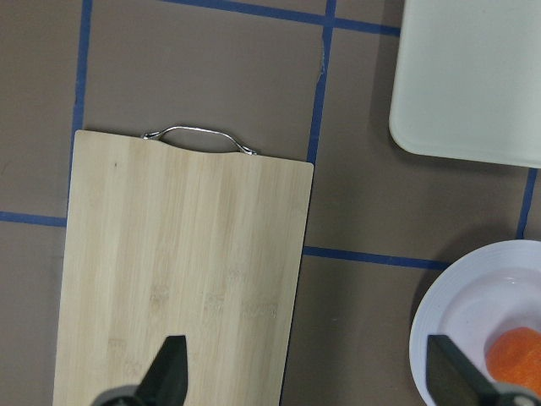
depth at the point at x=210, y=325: 0.414 metres.
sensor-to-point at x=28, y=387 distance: 0.424 metres.
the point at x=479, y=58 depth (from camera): 0.404 metres.
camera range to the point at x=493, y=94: 0.408 metres.
